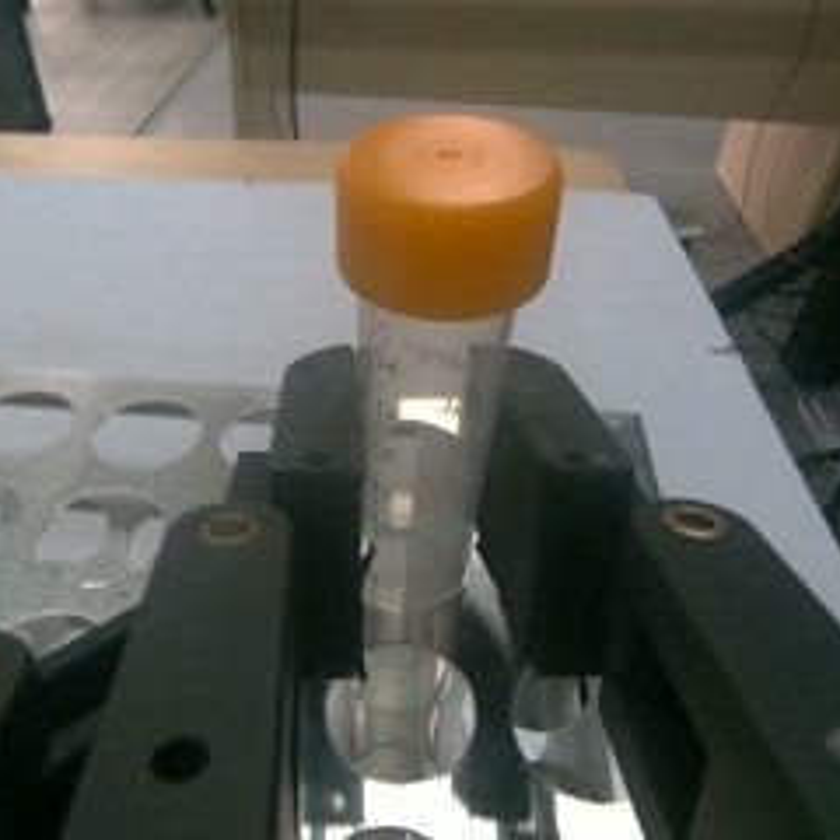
[request] To pick up the orange cap, how wide is it across? (in centimeters) Reply in plain English.
[reply] The width of the orange cap is 1.8 centimeters.
[request] camera to the orange cap distance pls
(in centimeters) Reply in plain English.
[reply] The orange cap sits 5.9 centimeters from the camera.
